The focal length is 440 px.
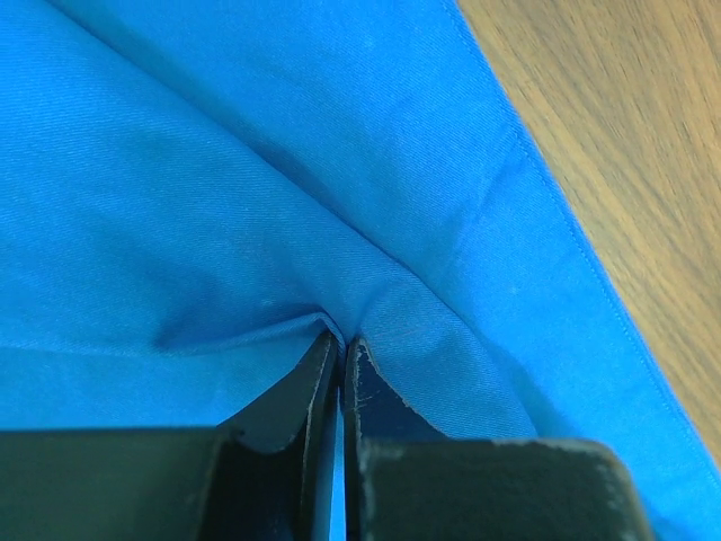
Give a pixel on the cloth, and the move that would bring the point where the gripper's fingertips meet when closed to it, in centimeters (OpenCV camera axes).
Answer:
(282, 169), offset (-1.9, -5.8, -0.8)

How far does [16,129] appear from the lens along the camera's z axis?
0.126m

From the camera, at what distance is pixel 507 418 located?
0.520 ft

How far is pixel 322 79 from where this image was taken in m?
0.133

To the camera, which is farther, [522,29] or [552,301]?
[552,301]

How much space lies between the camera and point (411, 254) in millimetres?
146

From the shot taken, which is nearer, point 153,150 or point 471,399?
point 153,150

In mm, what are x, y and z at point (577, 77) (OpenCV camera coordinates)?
(65, -61, 135)

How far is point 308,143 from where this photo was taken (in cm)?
13.8

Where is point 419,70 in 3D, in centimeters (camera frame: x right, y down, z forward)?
(1.6, -6.2, 13.3)

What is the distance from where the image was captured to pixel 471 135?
138 millimetres

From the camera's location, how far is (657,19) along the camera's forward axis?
0.131 m

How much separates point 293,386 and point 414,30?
0.351 ft

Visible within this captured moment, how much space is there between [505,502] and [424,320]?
0.387ft

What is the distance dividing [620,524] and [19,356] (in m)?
0.178

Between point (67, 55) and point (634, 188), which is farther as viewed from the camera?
point (634, 188)

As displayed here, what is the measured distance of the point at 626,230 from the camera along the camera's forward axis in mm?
147

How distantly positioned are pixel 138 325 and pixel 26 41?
8.7 centimetres
